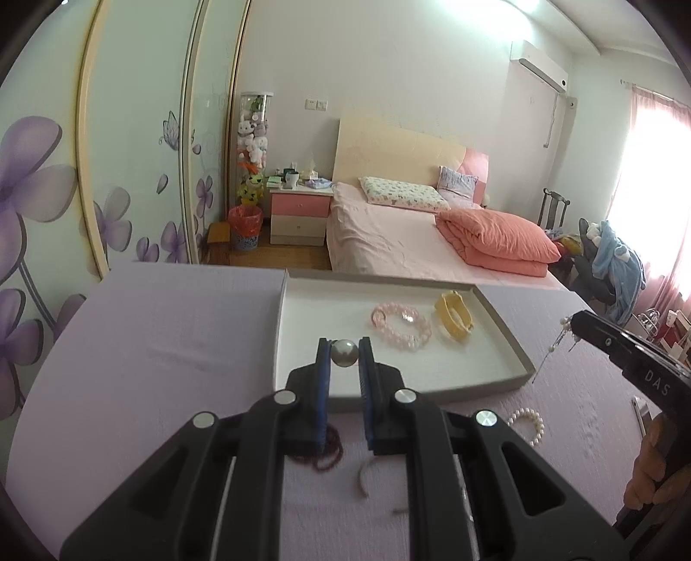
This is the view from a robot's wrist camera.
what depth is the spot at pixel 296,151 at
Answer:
Close to 196.6 cm.
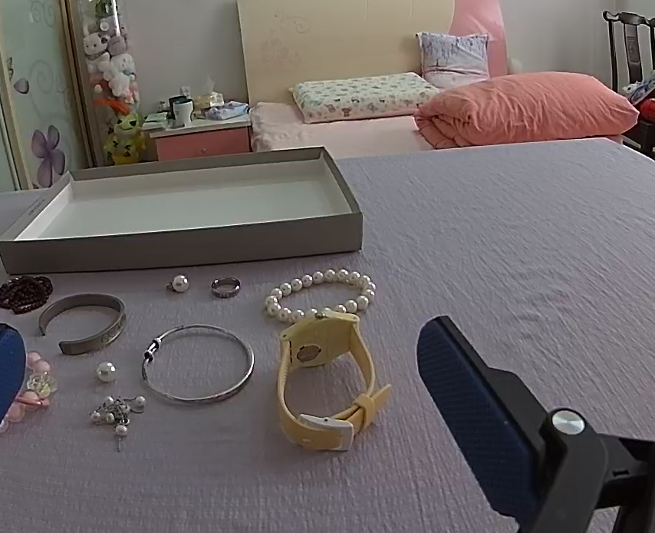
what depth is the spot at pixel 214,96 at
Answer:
Close to 213.7 cm.
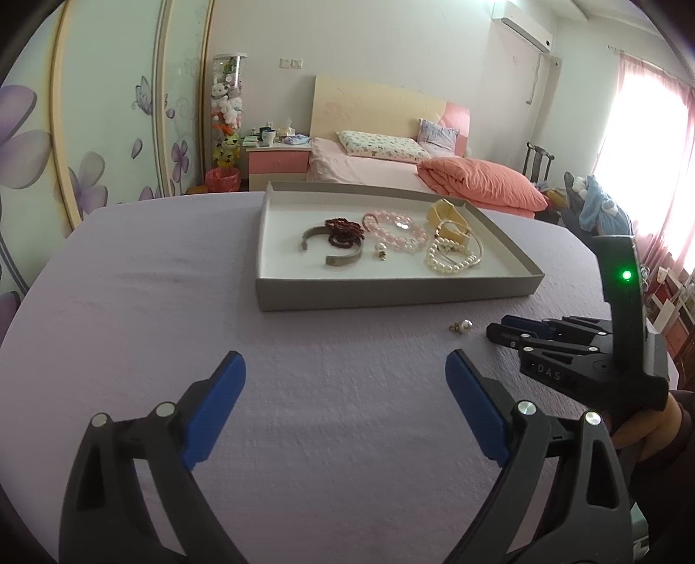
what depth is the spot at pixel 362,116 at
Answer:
Close to 187.3 cm.
